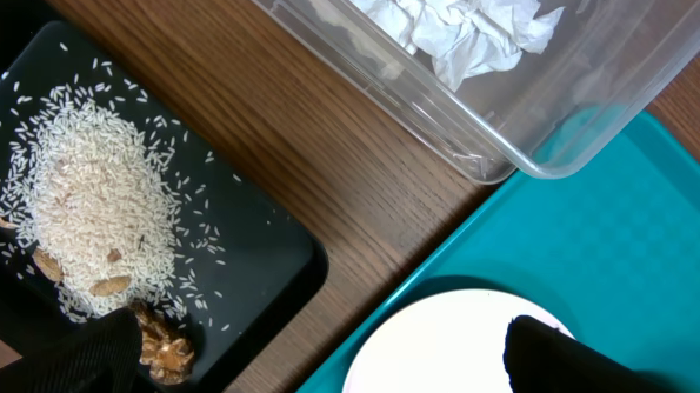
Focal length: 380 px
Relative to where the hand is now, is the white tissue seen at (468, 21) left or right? right
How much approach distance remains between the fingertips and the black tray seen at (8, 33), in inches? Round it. 8
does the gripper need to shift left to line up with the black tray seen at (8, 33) yes
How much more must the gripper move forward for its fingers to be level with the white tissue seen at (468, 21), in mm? 179
